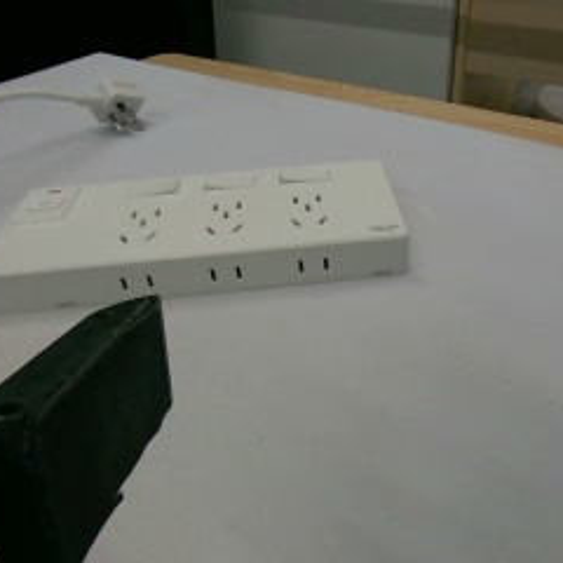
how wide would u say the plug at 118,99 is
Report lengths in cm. roughly 4.4 centimetres
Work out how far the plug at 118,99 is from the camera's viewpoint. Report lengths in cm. roughly 40.8 centimetres
